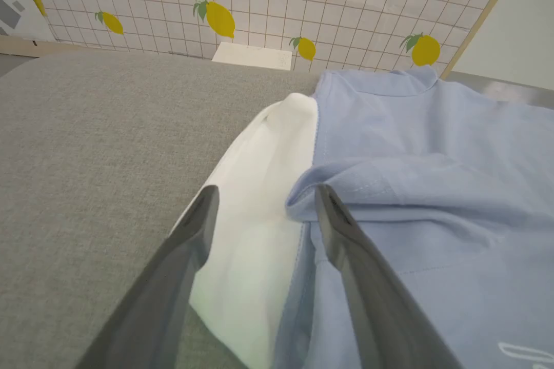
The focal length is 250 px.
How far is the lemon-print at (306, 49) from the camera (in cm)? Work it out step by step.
Real span ≈ 7.9 cm
Opposite edges: (295, 37), (313, 56)
Apparent span = √((313 - 295)² + (56 - 37)²) = 26 px
Depth = focal length × real span / apparent span = 250 × 7.9 / 26 = 76.0 cm
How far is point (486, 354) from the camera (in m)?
0.123
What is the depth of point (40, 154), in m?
0.192
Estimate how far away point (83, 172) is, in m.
0.182
